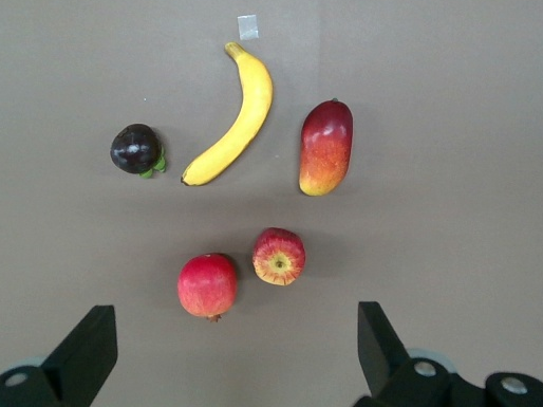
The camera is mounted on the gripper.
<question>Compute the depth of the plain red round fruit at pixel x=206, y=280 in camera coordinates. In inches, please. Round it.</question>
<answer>Close to 20 inches.</answer>
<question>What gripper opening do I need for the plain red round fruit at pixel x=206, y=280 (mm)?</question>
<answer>72 millimeters, roughly.</answer>
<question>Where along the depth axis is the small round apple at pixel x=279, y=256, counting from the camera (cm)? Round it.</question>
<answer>Roughly 50 centimeters.</answer>
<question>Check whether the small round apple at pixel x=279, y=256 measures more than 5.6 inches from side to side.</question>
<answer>no</answer>
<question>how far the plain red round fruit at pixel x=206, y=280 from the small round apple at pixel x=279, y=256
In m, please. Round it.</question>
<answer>About 0.09 meters, straight-line.</answer>
